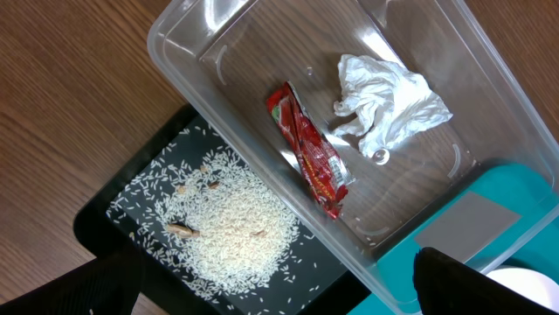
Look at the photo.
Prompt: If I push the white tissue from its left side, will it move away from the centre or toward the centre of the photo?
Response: Away from the centre.

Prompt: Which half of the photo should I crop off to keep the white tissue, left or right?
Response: Left.

